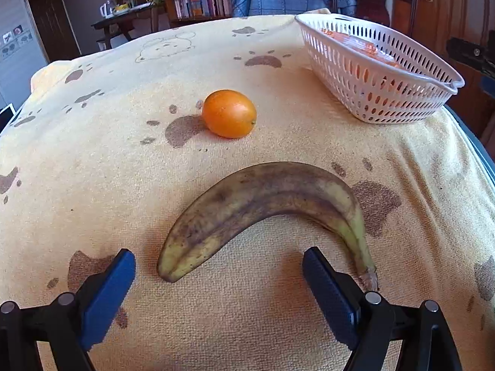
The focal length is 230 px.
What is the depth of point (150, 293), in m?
0.115
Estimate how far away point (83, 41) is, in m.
3.448
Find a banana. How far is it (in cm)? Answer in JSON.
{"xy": [255, 193], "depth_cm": 11.9}
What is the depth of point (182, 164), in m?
0.172
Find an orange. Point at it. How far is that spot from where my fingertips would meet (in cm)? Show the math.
Where the fingertips would meet: at (218, 247), depth ≈ 13.1 cm
Orange: at (227, 113), depth ≈ 16.1 cm
Ahead = object depth - fingertip depth = 16.1 - 13.1 = 3.0 cm
Right of the fingertips ≈ 0.7 cm
Down from the fingertips ≈ -8.7 cm
Total distance = sqrt(ahead^2 + right^2 + down^2) = sqrt(3.0^2 + 0.7^2 + (-8.7)^2) = 9.2 cm
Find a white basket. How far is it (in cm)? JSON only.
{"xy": [379, 93], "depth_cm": 13.5}
